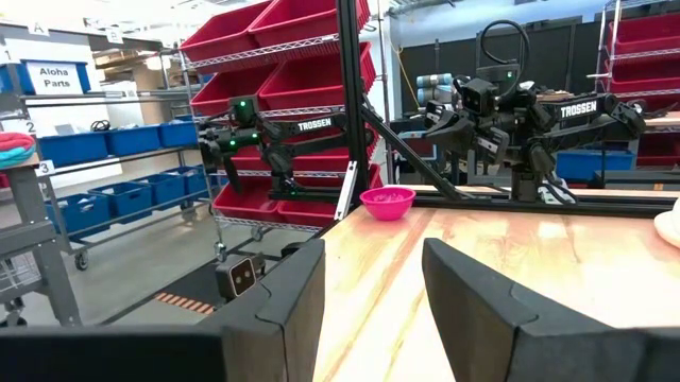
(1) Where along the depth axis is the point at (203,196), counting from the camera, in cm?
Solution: Maybe 397 cm.
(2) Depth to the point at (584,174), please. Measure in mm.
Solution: The point at (584,174) sits about 2669 mm away.
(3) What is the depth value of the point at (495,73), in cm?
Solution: Around 61 cm.
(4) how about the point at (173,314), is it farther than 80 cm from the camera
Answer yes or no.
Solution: Yes.
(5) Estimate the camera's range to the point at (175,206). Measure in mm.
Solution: 3794 mm or so.
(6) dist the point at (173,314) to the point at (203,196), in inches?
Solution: It comes to 84 in.
